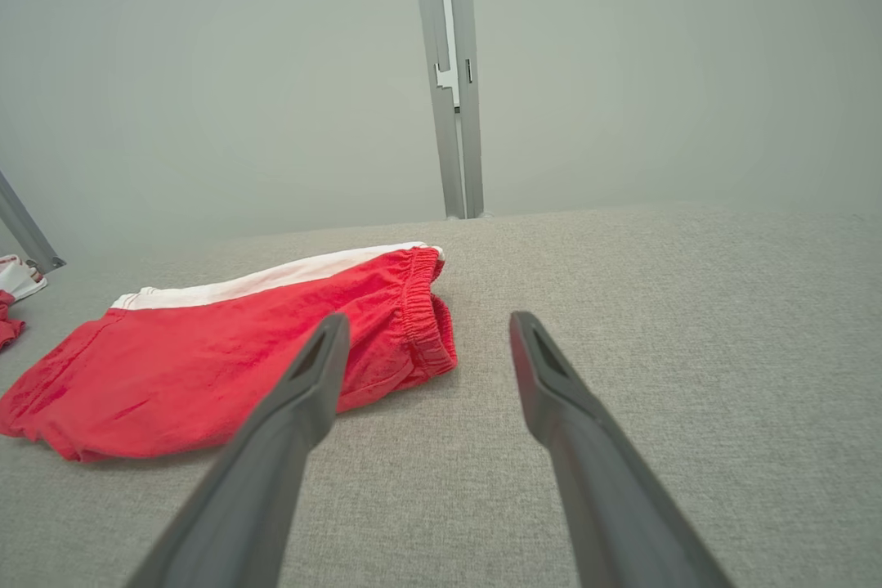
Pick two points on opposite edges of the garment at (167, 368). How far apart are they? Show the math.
True size ≈ 31.7 cm
Edge pixels: (1, 400), (448, 316)
Apparent size = sqrt((448 - 1)^2 + (400 - 316)^2) = 455 px
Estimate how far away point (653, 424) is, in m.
0.215
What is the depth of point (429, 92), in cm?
67.4
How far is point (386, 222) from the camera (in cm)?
81.3
